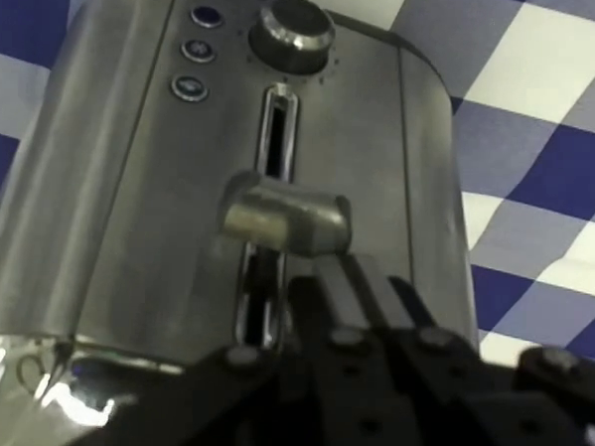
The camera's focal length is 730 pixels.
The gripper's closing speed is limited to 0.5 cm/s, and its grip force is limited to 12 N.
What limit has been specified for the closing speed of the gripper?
The closing speed of the gripper is limited to 0.5 cm/s.
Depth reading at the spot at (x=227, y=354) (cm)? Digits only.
11.9
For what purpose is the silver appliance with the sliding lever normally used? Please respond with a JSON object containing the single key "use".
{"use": "toasting bread"}
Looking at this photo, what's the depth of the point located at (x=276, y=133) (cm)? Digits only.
21.0
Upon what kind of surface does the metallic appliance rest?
A blue and white checked cloth
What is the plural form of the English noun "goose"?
The plural form of "goose" is "geese".
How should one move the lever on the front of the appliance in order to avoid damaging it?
Gently, straight along its slot
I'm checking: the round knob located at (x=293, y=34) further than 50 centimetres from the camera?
no
